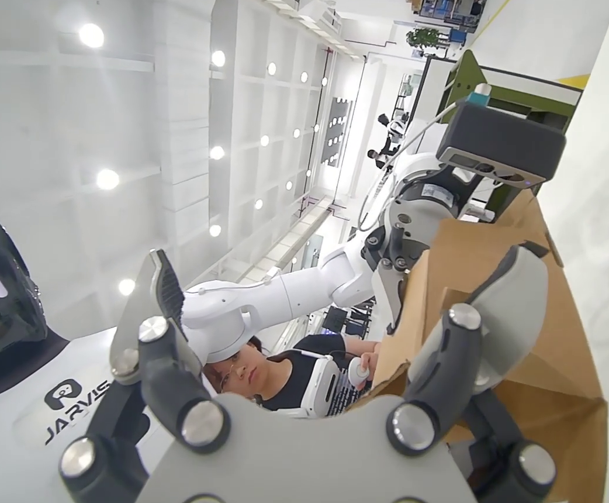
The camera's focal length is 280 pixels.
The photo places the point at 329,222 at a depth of 619 cm.
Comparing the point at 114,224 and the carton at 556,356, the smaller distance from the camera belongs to the carton at 556,356.
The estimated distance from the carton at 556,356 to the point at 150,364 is 16 cm.
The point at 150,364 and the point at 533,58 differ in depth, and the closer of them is the point at 150,364.
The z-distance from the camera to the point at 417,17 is 348 cm.
